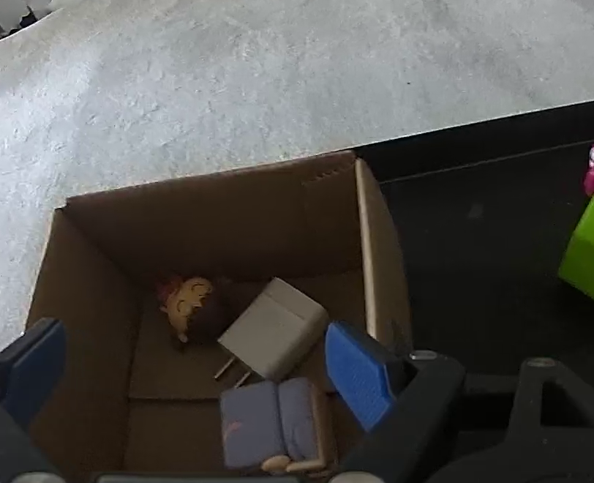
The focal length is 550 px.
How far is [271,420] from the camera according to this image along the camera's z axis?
23.2 centimetres

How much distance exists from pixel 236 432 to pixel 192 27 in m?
0.43

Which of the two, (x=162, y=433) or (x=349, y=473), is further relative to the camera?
(x=162, y=433)

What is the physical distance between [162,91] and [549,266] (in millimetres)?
364

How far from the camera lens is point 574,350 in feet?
0.82

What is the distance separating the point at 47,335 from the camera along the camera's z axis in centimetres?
12.0

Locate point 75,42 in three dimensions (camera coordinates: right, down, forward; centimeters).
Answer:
(-26.2, -24.0, 58.3)

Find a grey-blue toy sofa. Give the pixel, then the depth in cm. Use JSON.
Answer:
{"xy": [271, 424], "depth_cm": 23.1}

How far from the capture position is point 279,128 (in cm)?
40.1

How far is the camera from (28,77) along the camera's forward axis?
58.0cm

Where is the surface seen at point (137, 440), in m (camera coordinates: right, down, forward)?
(-0.085, 0.113, 0.281)

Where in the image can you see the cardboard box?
[381, 244]

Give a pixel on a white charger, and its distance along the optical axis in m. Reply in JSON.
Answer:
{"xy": [275, 328], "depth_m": 0.273}

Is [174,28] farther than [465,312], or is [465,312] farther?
[174,28]

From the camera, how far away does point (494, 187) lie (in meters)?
0.31

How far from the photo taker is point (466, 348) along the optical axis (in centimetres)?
26.9

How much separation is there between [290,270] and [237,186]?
7.3cm

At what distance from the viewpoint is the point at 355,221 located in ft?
0.86

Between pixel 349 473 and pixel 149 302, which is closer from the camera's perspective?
pixel 349 473
